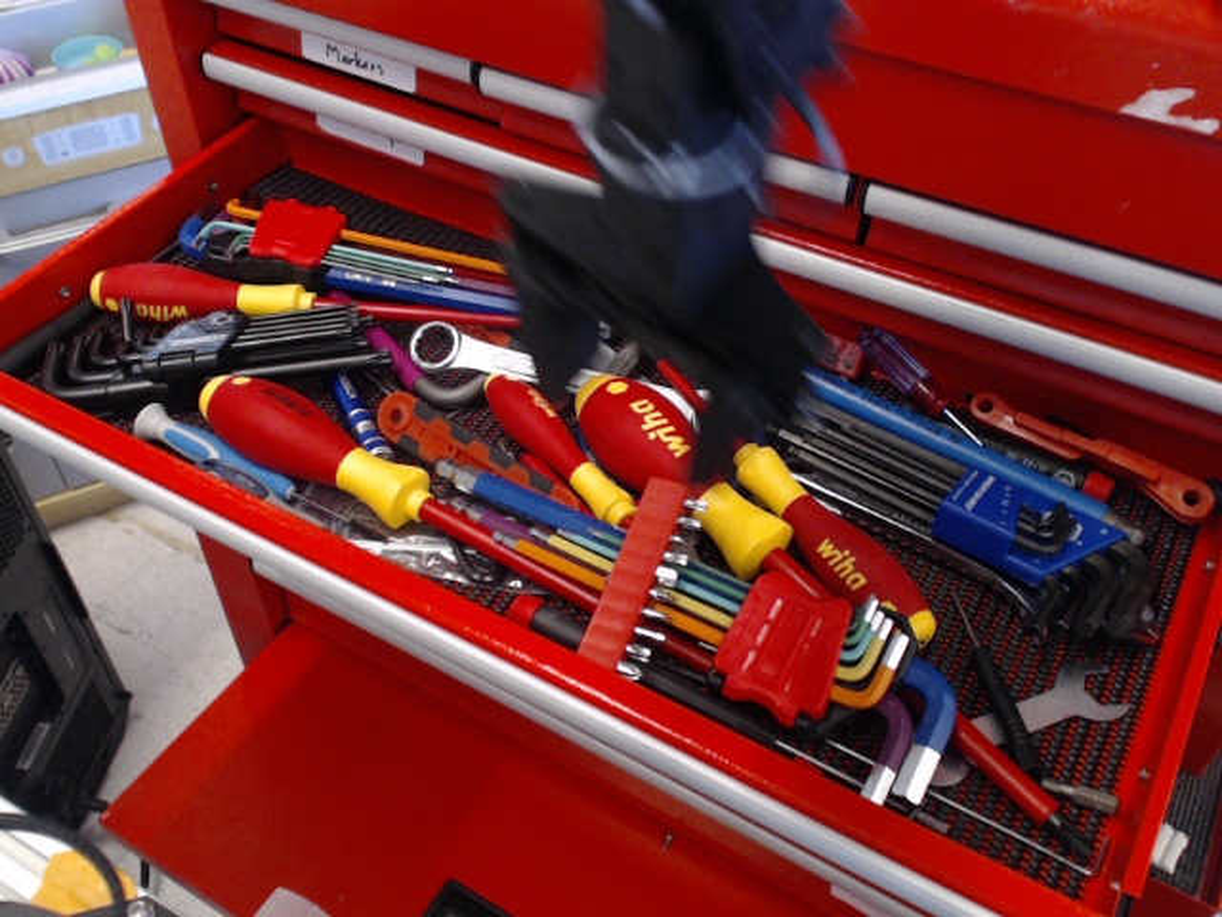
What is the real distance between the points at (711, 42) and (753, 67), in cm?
1.0
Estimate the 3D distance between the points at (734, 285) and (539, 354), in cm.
6.6
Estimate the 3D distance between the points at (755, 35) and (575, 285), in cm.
11.0
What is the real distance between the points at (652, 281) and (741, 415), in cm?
4.2
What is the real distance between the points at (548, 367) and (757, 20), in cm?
14.2
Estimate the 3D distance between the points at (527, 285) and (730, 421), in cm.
6.7
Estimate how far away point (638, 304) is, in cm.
29.3
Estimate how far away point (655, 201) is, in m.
0.255
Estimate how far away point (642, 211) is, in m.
0.271
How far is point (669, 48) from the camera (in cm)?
23.1
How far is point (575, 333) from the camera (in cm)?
34.5
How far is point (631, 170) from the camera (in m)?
0.255
